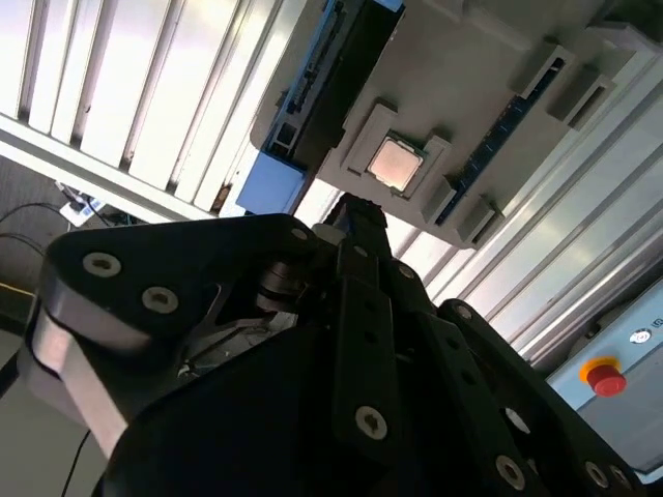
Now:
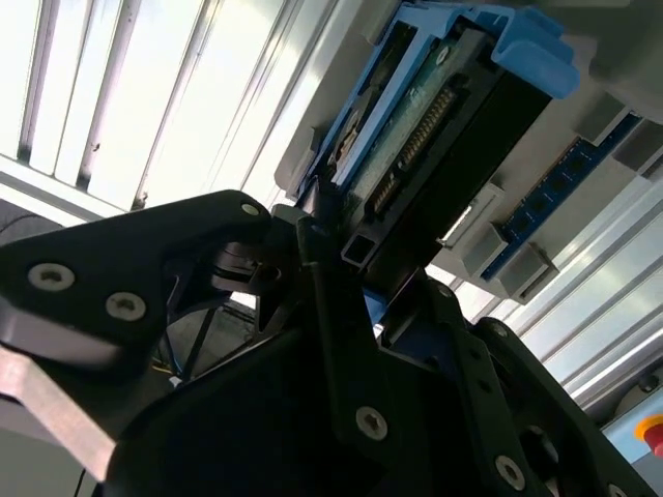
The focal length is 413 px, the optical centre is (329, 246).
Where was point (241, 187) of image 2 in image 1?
[219, 145]
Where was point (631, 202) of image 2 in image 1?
[567, 156]
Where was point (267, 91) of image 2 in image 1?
[239, 55]
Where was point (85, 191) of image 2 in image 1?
[78, 149]
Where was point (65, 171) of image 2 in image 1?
[60, 130]
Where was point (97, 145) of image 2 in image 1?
[89, 107]
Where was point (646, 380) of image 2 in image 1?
[589, 327]
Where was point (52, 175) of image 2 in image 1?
[48, 134]
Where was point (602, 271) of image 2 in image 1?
[544, 224]
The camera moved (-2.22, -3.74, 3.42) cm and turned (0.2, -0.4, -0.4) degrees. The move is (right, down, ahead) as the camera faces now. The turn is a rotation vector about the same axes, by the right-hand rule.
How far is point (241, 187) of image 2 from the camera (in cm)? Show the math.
Match in image 1: (219, 145)
Lens distortion: small
Corrected for the turn = (219, 145) rotated by (-0.2, 0.4, 0.4) degrees = (223, 146)
Disparity in y = 146 - 187 = -41 px
Pixels from centre = 146 - 246 = -100 px
Depth = (focal length · move down - pixels from centre · move ahead) / disparity = (413 · (-3.74) - (-100) · 3.42) / (-41) = (-1544.62 - (-342)) / (-41) = -1202.62 / (-41) = 29.3 cm
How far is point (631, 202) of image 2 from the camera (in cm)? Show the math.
Match in image 1: (567, 156)
Lens distortion: small
Corrected for the turn = (567, 156) rotated by (-0.2, 0.4, 0.4) degrees = (571, 159)
Disparity in x = 571 - 631 = -60 px
Pixels from centre = 571 - 329 = 242 px
Depth = (focal length · move right - pixels from centre · move ahead) / disparity = (413 · (-2.22) - 242 · 3.42) / (-60) = (-916.86 - 827.64) / (-60) = -1744.5 / (-60) = 29.1 cm
